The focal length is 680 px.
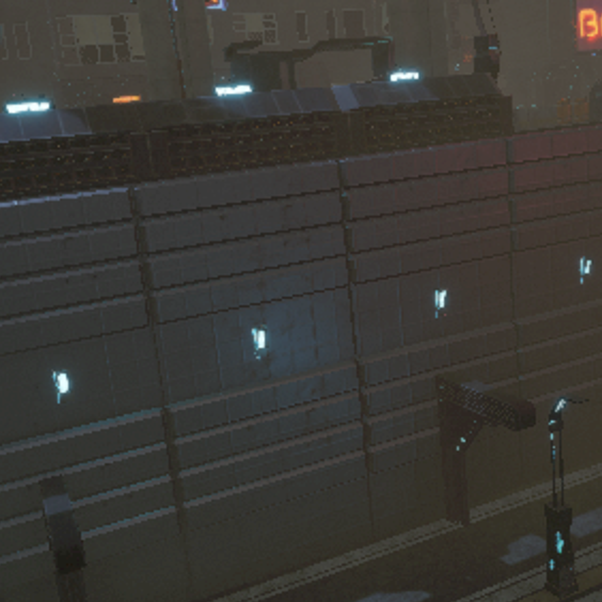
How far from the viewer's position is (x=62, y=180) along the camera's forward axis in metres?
16.7

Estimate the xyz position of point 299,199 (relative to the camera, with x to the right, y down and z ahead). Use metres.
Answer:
(-0.10, -2.87, 19.11)

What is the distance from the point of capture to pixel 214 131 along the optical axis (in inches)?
725

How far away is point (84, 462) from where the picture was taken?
17673 millimetres

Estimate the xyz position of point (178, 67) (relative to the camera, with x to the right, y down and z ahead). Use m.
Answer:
(-4.05, -7.62, 21.73)

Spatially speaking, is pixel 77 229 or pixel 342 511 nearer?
pixel 77 229

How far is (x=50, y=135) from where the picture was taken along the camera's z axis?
16519 mm

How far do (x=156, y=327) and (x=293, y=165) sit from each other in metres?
5.95

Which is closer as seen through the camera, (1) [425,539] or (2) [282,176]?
(2) [282,176]

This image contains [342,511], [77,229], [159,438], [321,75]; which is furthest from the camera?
[321,75]

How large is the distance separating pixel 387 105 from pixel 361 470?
11.1 metres

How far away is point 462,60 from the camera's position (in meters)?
37.0

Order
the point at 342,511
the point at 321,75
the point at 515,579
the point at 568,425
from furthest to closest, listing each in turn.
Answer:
the point at 321,75 > the point at 568,425 > the point at 342,511 > the point at 515,579

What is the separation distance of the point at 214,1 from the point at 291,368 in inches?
671

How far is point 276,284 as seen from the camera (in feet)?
62.7

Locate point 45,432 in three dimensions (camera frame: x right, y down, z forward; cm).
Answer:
(-665, 337, 1733)

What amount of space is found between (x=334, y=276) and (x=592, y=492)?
1198cm

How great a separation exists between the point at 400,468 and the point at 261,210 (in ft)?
31.3

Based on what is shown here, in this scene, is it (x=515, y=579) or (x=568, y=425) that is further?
(x=568, y=425)

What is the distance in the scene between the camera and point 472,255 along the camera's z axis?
21.9 meters

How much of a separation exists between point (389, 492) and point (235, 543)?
5.24m

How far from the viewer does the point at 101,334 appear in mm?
17161

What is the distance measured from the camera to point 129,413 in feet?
59.8
